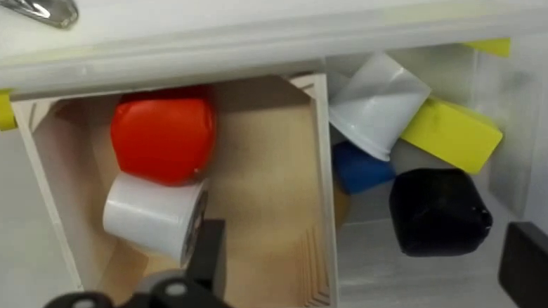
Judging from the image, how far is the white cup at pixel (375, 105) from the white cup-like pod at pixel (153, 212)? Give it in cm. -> 12.6 cm
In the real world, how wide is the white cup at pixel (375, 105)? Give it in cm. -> 3.9 cm
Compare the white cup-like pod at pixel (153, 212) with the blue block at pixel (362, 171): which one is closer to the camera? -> the white cup-like pod
